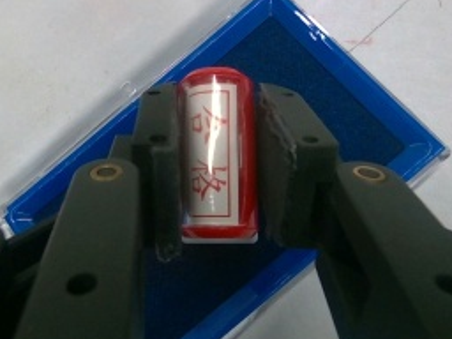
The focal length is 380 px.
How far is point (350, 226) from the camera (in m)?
0.071
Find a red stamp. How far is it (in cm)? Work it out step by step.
Pixel: (218, 158)
Opposite edges: (215, 67), (221, 242)
Apparent span = √((221 - 215)² + (242 - 67)²) = 175 px
Physical span ≈ 4.8 cm
Depth = focal length · physical span / apparent span = 380 · 4.8 / 175 = 10.4 cm
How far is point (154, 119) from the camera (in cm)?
9.5
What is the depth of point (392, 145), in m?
0.126
